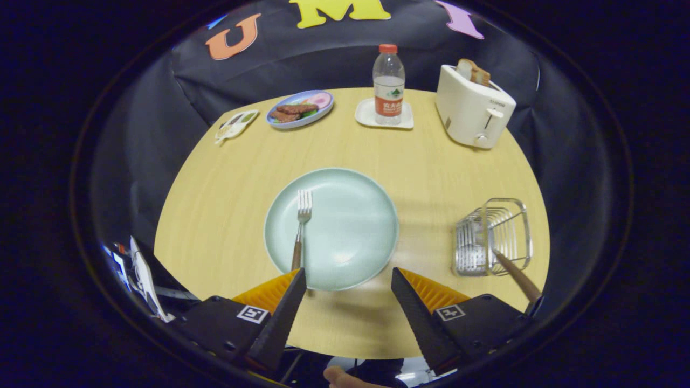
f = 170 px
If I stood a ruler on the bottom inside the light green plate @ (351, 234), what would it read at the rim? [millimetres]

21 millimetres

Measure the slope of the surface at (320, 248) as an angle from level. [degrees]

1 deg

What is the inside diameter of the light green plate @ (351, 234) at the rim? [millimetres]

203 millimetres

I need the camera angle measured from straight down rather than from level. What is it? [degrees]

29 deg

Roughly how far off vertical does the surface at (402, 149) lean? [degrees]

90 deg

